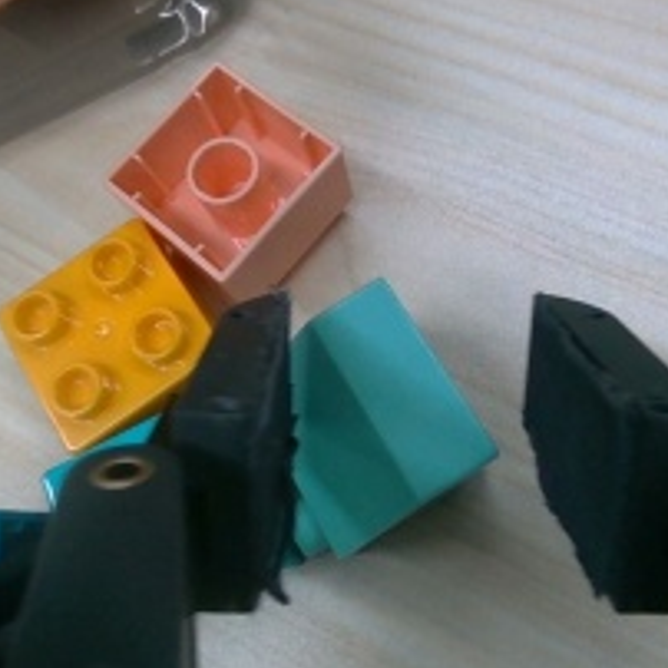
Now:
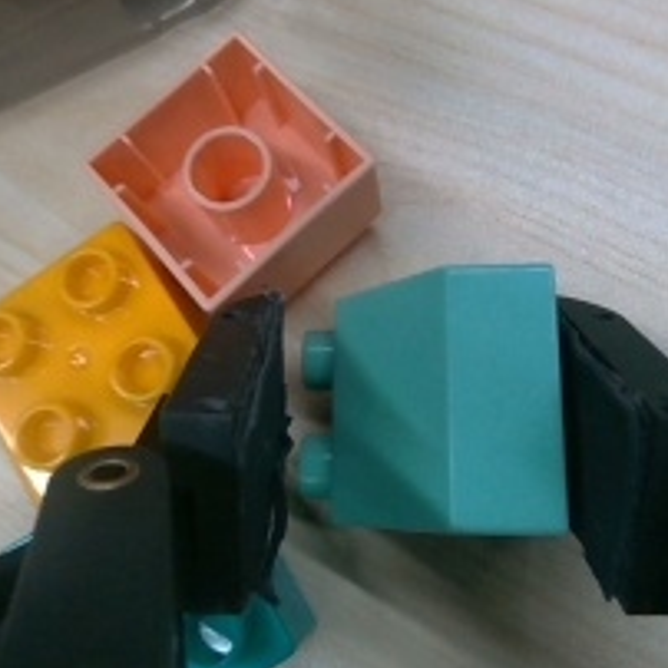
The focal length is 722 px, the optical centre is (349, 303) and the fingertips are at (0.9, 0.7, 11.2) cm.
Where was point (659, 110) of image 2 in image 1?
[576, 119]
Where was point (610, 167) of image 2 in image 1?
[535, 166]
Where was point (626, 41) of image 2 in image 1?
[549, 64]
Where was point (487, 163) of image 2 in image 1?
[433, 167]
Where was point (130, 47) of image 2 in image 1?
[133, 79]
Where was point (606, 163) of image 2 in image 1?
[532, 164]
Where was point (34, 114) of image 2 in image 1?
[53, 136]
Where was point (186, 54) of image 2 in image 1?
[181, 83]
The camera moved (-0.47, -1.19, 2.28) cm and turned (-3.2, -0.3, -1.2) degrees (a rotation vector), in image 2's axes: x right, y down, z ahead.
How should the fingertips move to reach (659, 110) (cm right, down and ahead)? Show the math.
Same point in image 1: (576, 119)
Lens distortion: small
Without the rotation = (576, 119) rotated by (3.2, 0.3, 1.2) degrees = (588, 80)
Shift in x = 588 - 659 = -71 px
Pixels from centre = 588 - 349 = 239 px
Depth = (focal length * move right - pixels from centre * move ahead) / shift = (722 * (-0.47) - 239 * 2.28) / (-71) = (-339.34 - 544.92) / (-71) = -884.26 / (-71) = 12.5 cm
Right of the camera = (x - centre x) * depth / focal length = (659 - 349) * 12.5 / 722 = 5.4 cm
Down from the camera = (y - centre y) * depth / focal length = (110 - 303) * 12.5 / 722 = -3.3 cm
Offset = (right, down, depth) - fingertips = (5.4, -3.3, 12.5) - (0.9, 0.7, 11.2) = (4.5, -4.0, 1.3) cm
Between the fingers? no
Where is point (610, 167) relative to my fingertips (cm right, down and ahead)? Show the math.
Same point in image 1: (535, 166)
Lens distortion: small
Without the rotation = (535, 166) rotated by (3.2, 0.3, 1.2) degrees = (545, 128)
Shift in x = 545 - 610 = -65 px
Pixels from centre = 545 - 349 = 196 px
Depth = (focal length * move right - pixels from centre * move ahead) / shift = (722 * (-0.47) - 196 * 2.28) / (-65) = (-339.34 - 446.88) / (-65) = -786.22 / (-65) = 12.1 cm
Right of the camera = (x - centre x) * depth / focal length = (610 - 349) * 12.1 / 722 = 4.4 cm
Down from the camera = (y - centre y) * depth / focal length = (167 - 303) * 12.1 / 722 = -2.3 cm
Offset = (right, down, depth) - fingertips = (4.4, -2.3, 12.1) - (0.9, 0.7, 11.2) = (3.5, -3.0, 0.9) cm
Between the fingers? no
